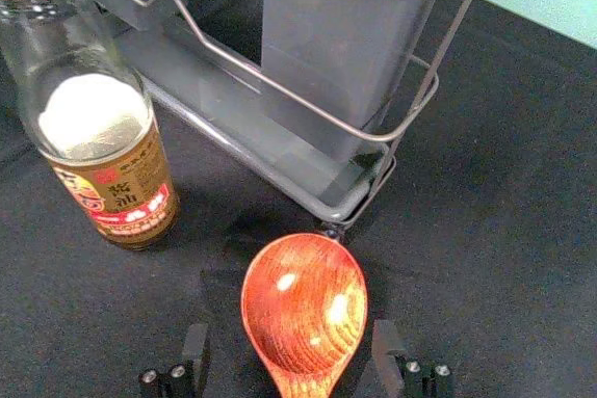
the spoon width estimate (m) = 0.059
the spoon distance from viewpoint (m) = 0.202
